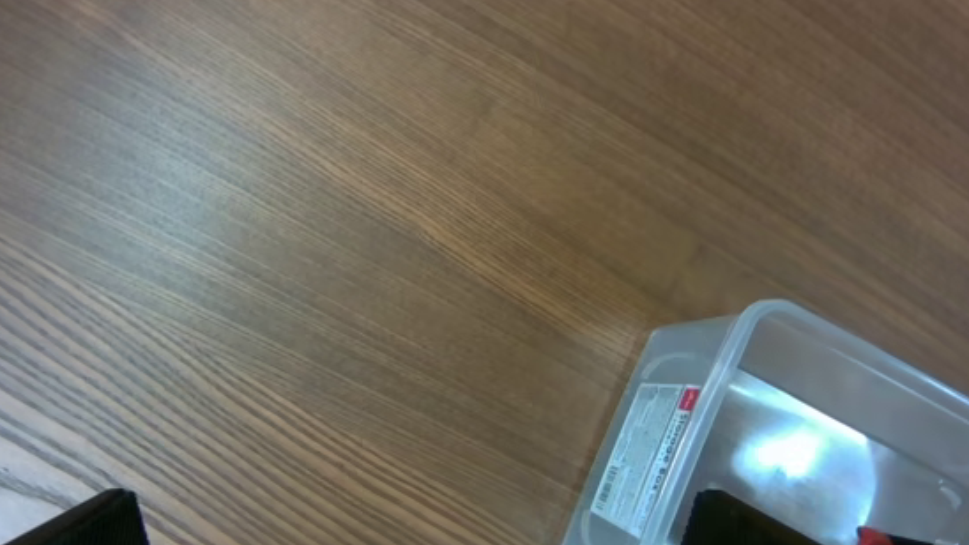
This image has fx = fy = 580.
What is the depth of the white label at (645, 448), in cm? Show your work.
Actual span ~ 7.9 cm
Edges: (615, 524), (671, 385)
Apparent span = sqrt((671 - 615)**2 + (524 - 385)**2) = 150 px
Depth = focal length * actual span / apparent span = 580 * 7.9 / 150 = 30.5 cm
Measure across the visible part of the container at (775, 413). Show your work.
Actual span ~ 20.3 cm
Edges: (571, 520), (936, 381)
Apparent span = sqrt((936 - 571)**2 + (520 - 381)**2) = 391 px
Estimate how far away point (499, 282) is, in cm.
35.0
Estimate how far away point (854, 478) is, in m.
0.385
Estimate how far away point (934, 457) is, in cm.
39.7
